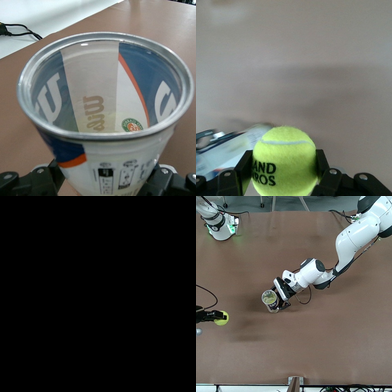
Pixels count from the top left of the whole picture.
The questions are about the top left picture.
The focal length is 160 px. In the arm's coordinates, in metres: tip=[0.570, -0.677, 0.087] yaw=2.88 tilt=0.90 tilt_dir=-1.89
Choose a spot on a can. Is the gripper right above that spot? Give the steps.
Can: at (108, 122)
Spot straight below the gripper: (106, 188)
Gap right in the picture ≈ 0.000 m
Gap up in the picture ≈ 0.035 m
Picture right, in the arm's axes = (cos(yaw), sin(yaw)) = (cos(2.88), sin(2.88)) = (-0.966, 0.259)
Picture up, in the arm's axes = (-sin(yaw), cos(yaw)) = (-0.259, -0.966)
Move = gap right * picture right + gap up * picture up = 0.000 * (-0.966, 0.259) + 0.035 * (-0.259, -0.966) = (-0.009, -0.034) m
Target = tip + move = (0.570, -0.677) + (-0.009, -0.034) = (0.561, -0.711) m
Length of the move = sqrt((-0.009)^2 + (-0.034)^2) = 0.035 m
Lined up (within 0.02 m)? 0.035 >= 0.02, so no
